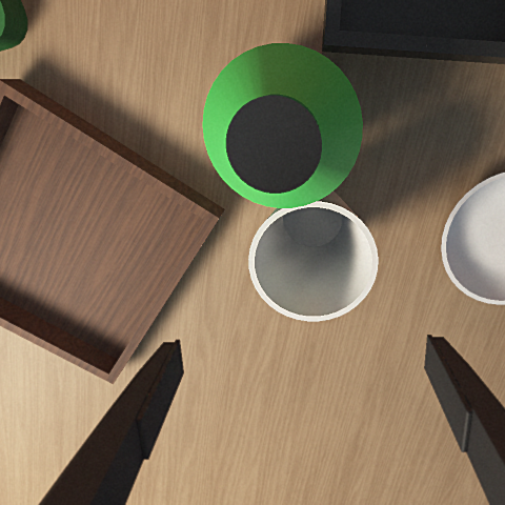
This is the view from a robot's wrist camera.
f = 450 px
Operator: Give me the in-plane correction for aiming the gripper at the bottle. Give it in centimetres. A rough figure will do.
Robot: Left 1 cm, up 6 cm
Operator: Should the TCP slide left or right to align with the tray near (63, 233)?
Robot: Left
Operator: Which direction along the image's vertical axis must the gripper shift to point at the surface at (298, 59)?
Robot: Up
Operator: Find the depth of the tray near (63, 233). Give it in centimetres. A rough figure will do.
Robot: 31 cm
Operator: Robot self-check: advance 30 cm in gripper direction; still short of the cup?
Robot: No
